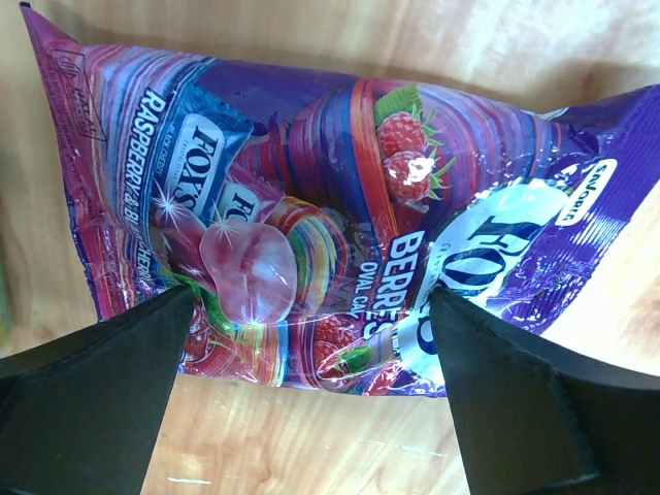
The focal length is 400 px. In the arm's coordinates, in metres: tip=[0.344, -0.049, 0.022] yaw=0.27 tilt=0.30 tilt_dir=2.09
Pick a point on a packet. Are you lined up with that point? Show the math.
Packet: pixel (310, 186)
Going straight down, the gripper lands at: (309, 297)
Gap right in the picture ≈ 0.003 m
Gap up in the picture ≈ 0.053 m
Picture right, in the arm's axes = (cos(yaw), sin(yaw)) = (cos(0.27), sin(0.27)) = (0.964, 0.267)
Picture up, in the arm's axes = (-sin(yaw), cos(yaw)) = (-0.267, 0.964)
Move = gap right × picture right + gap up × picture up = 0.003 × (0.964, 0.267) + 0.053 × (-0.267, 0.964) = (-0.011, 0.052) m
Target = tip + move = (0.344, -0.049) + (-0.011, 0.052) = (0.333, 0.003) m
Length of the move = √((-0.011)² + 0.052²) = 0.053 m
Lined up (within 0.02 m)? 0.053 ≥ 0.02, so no
